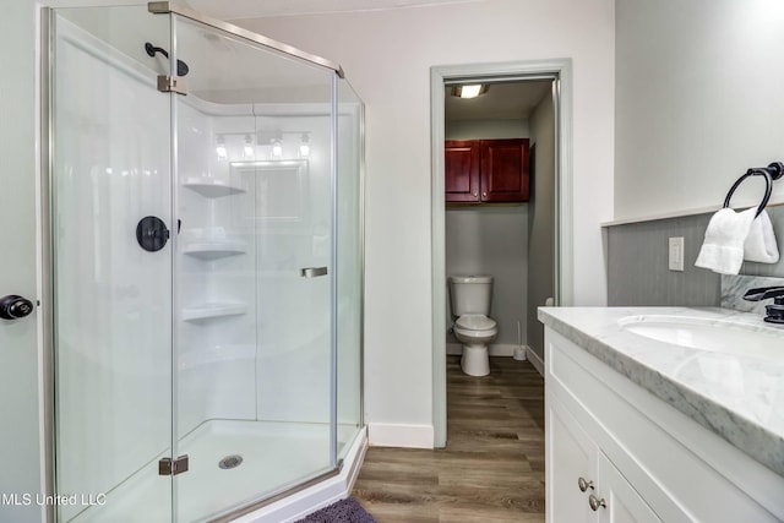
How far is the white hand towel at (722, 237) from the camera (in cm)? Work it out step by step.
Edge pixels: (733, 209), (715, 272)
True size: about 17.4 cm
Size in the image = sqrt((733 - 715)^2 + (272 - 209)^2) = 66 px
Focal length: about 340 px
Depth = focal length * true size / size in the image = 340 * 17.4 / 66 = 89.6 cm
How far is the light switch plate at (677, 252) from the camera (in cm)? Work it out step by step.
Edge pixels: (676, 237), (676, 271)
True size: about 12.3 cm
Size in the image = 271 - 237 = 34 px
Depth = focal length * true size / size in the image = 340 * 12.3 / 34 = 123.0 cm
